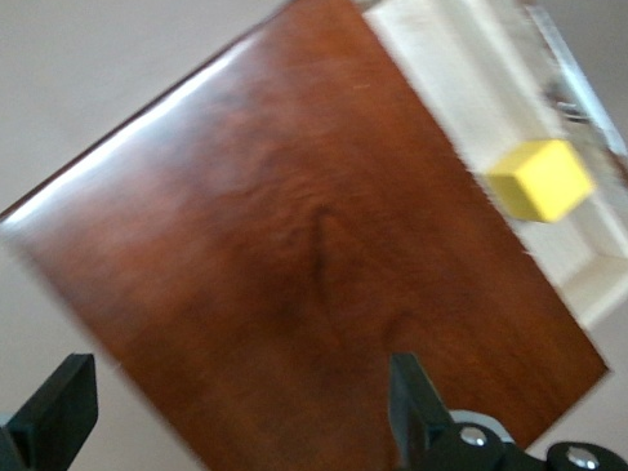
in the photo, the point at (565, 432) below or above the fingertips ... below
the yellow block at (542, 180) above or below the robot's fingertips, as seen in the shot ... above
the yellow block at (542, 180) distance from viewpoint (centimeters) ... 39.3
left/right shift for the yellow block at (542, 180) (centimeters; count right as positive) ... 22.3
